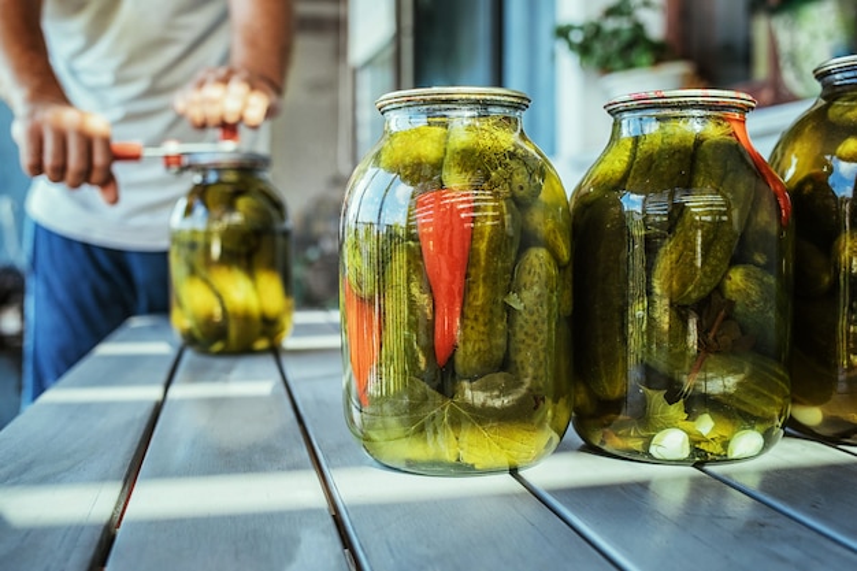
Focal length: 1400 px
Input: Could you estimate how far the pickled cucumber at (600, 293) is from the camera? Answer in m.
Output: Around 0.877 m
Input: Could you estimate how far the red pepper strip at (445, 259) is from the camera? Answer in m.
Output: Around 0.825 m
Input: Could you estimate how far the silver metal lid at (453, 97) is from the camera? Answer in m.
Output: Around 0.850 m
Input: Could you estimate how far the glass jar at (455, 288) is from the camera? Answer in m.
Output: Around 0.827 m
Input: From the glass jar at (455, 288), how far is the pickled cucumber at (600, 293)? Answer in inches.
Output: Around 4.1 in
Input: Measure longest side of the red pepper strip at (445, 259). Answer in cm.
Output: Around 10.2 cm
